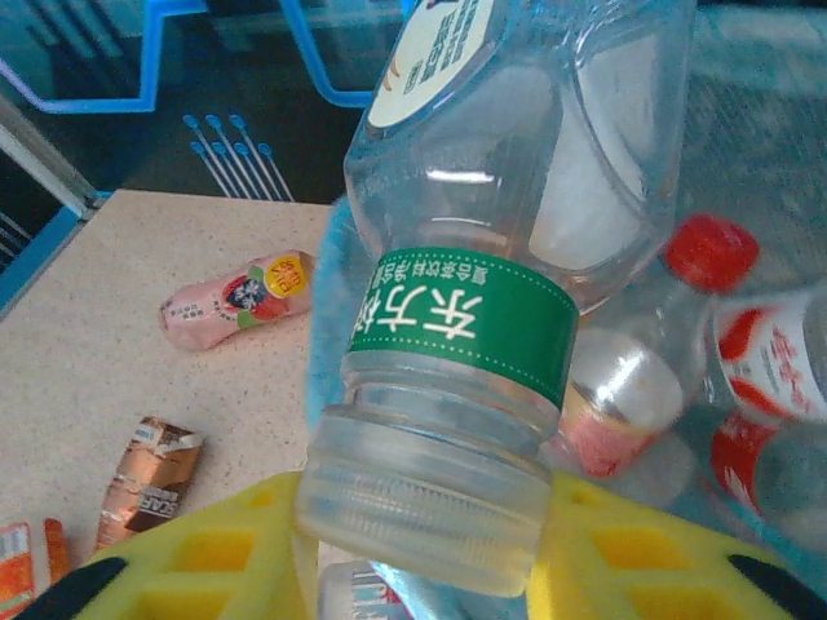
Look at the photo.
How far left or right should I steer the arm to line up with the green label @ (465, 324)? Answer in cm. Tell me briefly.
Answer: 0.6 cm right, roughly.
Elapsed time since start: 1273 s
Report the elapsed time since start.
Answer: 1273 s
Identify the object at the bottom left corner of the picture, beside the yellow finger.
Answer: It is a small orange and white package, only partly in view.
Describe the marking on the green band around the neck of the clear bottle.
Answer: White Chinese characters, upside down
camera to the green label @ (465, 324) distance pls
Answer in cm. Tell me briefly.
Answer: Around 7.9 cm.
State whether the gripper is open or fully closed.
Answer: The gripper is partly open, with its yellow fingers apart around a bottle's cap end.
